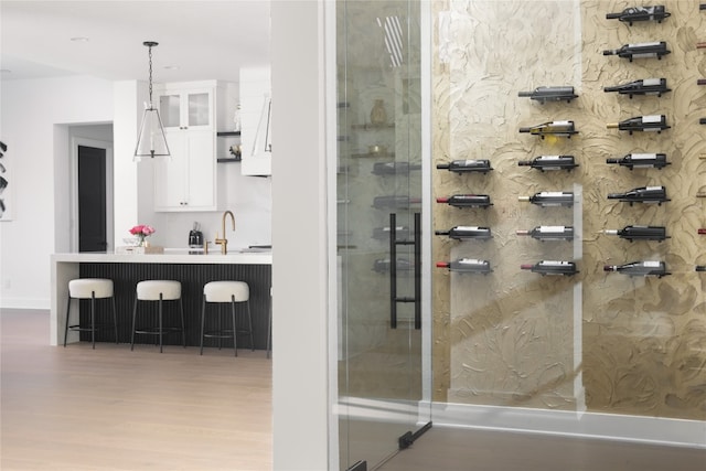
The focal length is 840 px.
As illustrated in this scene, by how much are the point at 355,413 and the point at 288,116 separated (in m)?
1.35

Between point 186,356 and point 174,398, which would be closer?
point 174,398

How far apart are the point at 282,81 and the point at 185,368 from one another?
3.80 metres

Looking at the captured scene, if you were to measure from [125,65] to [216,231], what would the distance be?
2.39 metres

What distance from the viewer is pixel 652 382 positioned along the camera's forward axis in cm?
332

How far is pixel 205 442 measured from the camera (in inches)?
179

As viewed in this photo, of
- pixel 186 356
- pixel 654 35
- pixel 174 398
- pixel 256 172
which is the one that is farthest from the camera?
pixel 256 172

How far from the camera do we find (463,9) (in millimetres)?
3619

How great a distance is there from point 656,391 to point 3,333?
7.50m

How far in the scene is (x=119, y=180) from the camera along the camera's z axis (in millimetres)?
10484

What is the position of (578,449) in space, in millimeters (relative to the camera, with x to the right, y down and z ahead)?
(908, 861, 3389)

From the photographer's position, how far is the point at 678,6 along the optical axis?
10.9 feet

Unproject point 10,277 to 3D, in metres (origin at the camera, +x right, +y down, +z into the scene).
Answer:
(-4.64, 0.57, 11.41)

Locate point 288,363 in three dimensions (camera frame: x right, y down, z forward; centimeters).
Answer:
(-28, 56, 371)

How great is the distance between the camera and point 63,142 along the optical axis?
37.2 ft

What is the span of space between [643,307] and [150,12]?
17.0ft

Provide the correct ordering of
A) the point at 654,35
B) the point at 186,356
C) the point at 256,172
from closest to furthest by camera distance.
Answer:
the point at 654,35 < the point at 186,356 < the point at 256,172

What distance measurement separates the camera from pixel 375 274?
12.7ft

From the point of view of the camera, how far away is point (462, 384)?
143 inches

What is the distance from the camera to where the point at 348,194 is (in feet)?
12.1

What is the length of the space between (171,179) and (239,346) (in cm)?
340

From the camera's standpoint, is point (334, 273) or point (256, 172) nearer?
point (334, 273)

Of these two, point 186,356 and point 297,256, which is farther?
point 186,356
